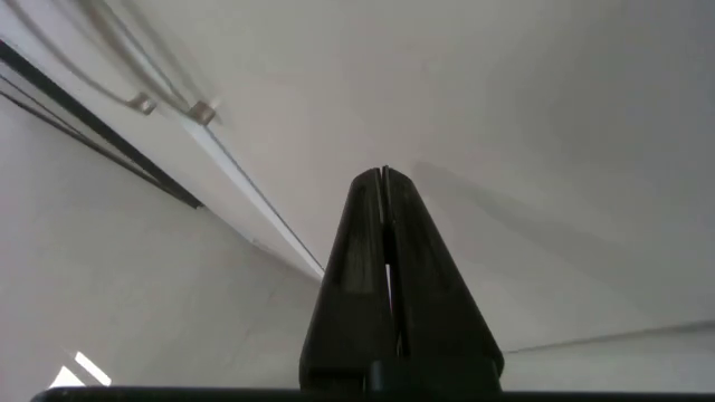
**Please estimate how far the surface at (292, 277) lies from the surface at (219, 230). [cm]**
21.7

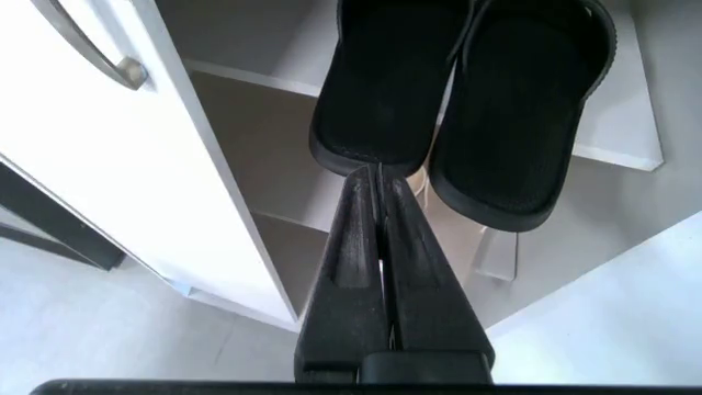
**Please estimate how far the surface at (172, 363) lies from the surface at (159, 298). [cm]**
13.6

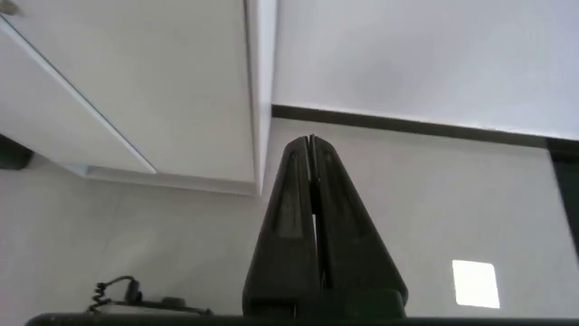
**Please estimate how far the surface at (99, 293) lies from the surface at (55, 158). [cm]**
40.0

